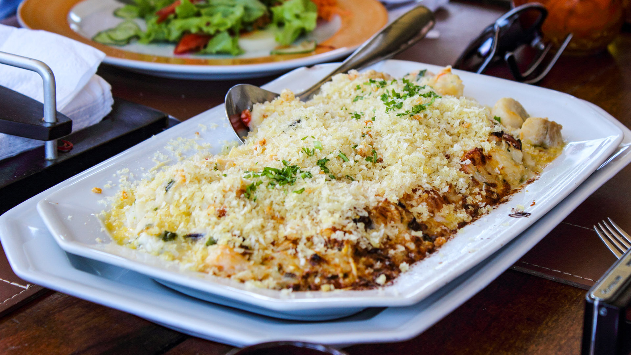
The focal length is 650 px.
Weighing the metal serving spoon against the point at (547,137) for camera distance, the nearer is the point at (547,137).
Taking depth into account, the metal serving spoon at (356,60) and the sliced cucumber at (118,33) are 24 cm apart.
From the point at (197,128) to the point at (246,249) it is 12 cm.
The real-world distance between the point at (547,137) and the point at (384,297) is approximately 18 cm.
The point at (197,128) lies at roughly 40 cm from the camera.
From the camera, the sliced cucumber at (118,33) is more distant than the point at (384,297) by 33 cm.
